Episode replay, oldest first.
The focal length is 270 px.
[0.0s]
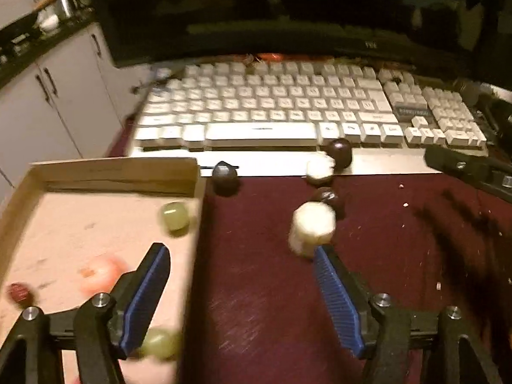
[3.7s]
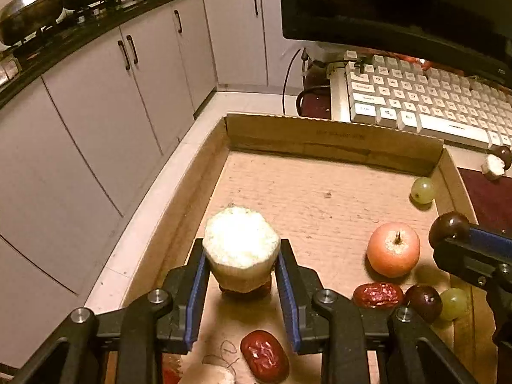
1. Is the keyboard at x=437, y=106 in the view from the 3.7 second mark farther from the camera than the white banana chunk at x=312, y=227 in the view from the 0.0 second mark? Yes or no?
Yes.
